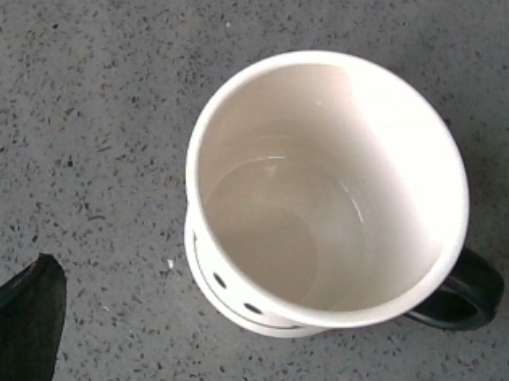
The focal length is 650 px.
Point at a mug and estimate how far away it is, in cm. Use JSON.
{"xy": [325, 223], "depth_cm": 28.3}
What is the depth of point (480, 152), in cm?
31.8
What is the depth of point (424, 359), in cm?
27.5
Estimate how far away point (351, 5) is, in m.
0.34
